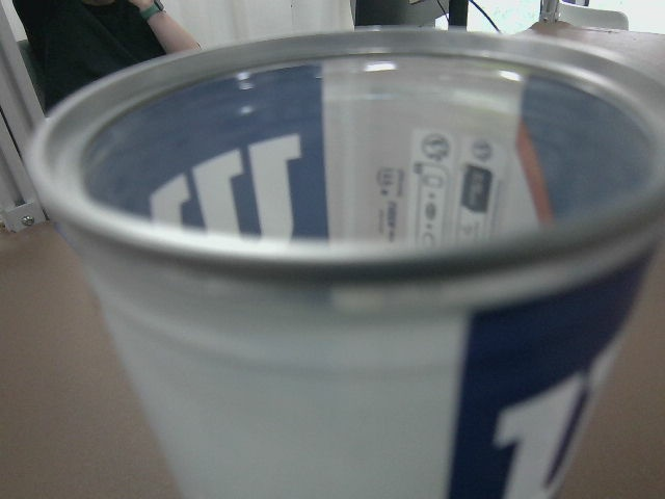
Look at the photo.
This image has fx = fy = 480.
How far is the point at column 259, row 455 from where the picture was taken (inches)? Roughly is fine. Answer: 4 inches.
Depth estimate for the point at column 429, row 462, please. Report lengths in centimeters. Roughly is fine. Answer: It's roughly 11 centimeters from the lens.
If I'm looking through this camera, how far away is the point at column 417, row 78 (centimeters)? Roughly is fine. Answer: I'd say 17 centimeters.
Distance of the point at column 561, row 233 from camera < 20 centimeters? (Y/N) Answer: Y
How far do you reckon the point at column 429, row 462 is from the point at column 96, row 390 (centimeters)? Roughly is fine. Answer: About 25 centimeters apart.
